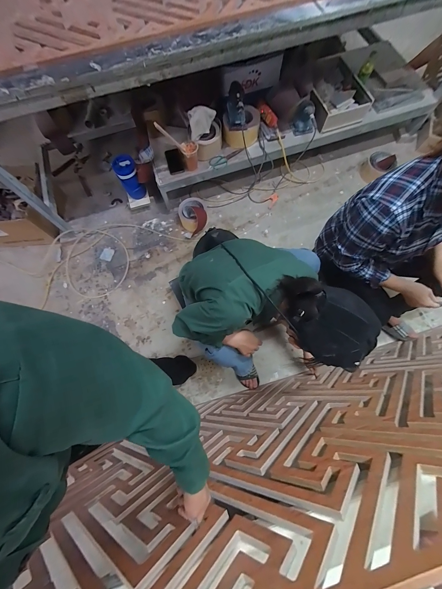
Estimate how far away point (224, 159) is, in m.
1.274
